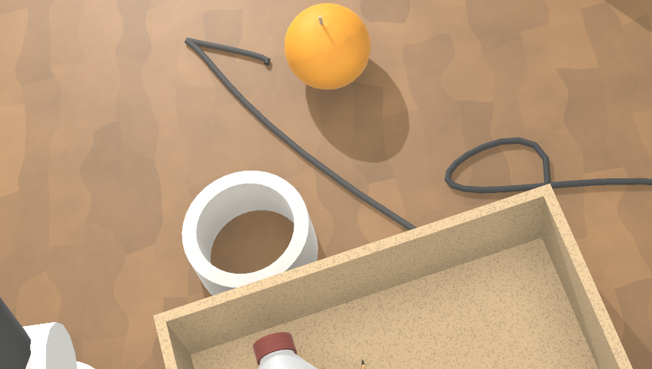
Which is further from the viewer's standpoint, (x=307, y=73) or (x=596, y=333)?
(x=307, y=73)

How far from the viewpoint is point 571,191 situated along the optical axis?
919mm

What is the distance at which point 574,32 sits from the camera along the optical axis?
98.5 cm

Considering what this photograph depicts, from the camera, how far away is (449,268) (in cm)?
90.1

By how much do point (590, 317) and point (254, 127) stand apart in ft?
1.083

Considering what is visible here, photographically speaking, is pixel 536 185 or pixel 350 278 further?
pixel 536 185

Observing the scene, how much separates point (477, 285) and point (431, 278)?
3.5 centimetres

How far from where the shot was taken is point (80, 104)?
1024 millimetres

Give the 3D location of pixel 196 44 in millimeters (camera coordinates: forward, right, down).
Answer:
(1030, -114, -123)

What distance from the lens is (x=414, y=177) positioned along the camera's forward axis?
0.945 metres

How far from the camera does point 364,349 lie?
88.1 centimetres

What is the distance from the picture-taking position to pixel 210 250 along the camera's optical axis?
0.938 m

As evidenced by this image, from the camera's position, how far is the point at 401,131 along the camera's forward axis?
966 mm

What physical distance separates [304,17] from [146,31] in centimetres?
17.2

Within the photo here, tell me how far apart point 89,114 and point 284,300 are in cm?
27.5

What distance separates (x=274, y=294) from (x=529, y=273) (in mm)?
196

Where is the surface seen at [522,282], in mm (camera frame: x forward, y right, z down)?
(888, 149, 74)

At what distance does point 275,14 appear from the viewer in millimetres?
1038

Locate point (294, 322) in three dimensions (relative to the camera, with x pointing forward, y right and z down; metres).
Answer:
(0.899, -0.024, 0.106)

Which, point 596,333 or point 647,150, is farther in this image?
point 647,150

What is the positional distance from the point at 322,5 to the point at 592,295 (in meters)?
0.331
